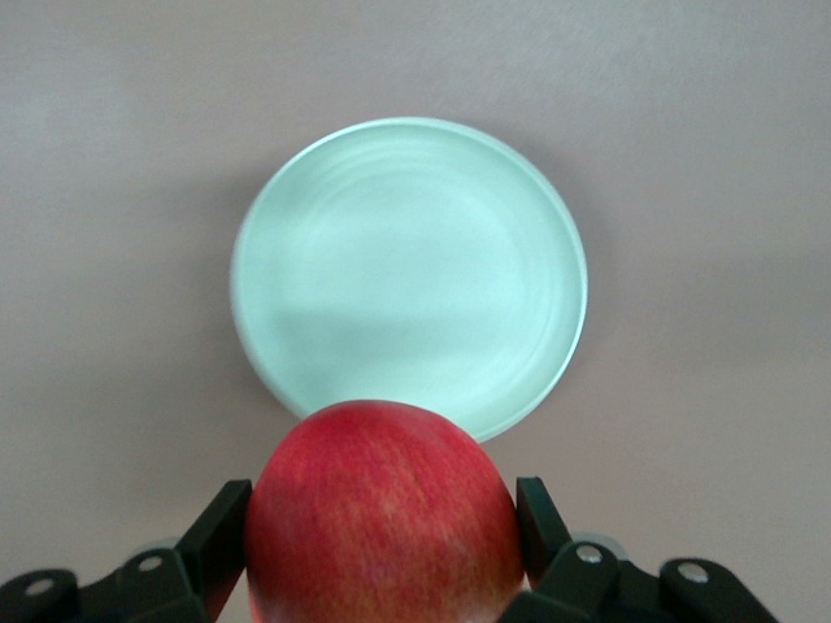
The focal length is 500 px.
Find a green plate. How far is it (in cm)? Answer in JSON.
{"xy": [408, 266], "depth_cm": 32.8}
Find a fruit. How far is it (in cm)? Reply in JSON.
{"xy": [382, 515], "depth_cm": 11.1}
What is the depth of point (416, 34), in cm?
28.6
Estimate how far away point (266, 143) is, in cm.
31.2
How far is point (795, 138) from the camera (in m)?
0.293
